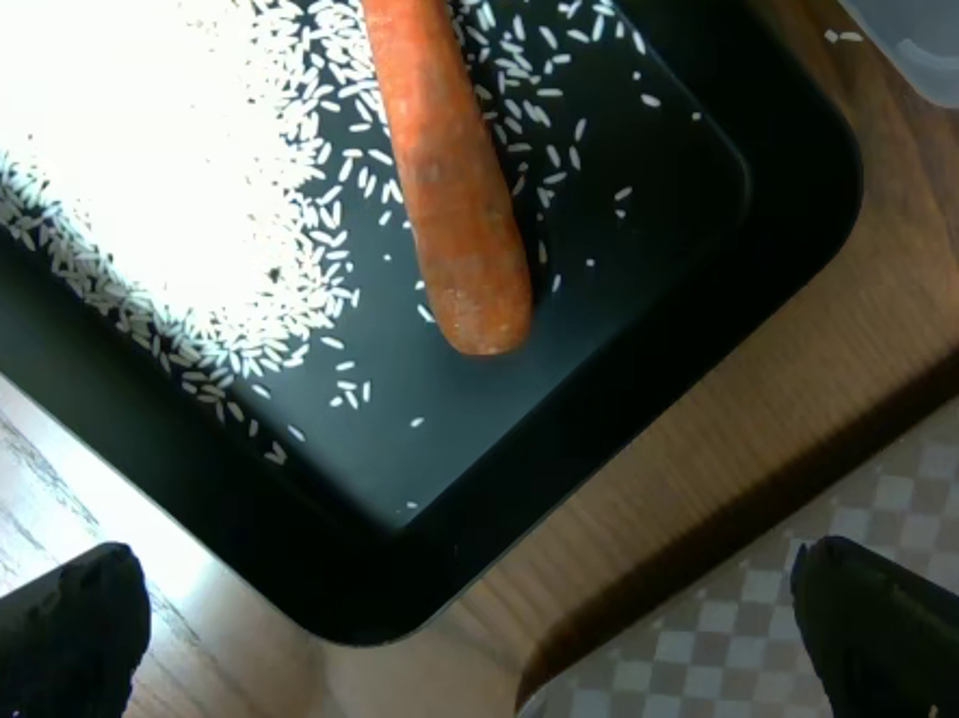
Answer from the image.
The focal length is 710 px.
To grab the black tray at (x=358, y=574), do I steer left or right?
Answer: Looks like left.
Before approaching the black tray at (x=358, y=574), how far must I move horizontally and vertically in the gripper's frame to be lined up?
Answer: You'd move 3.2 centimeters to the left and 8.9 centimeters down.
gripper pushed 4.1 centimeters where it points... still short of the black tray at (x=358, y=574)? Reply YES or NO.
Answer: YES
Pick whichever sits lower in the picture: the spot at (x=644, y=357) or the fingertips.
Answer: The fingertips are lower in the picture.
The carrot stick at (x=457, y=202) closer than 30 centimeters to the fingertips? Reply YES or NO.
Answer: YES
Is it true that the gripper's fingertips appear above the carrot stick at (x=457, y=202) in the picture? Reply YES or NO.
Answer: NO.
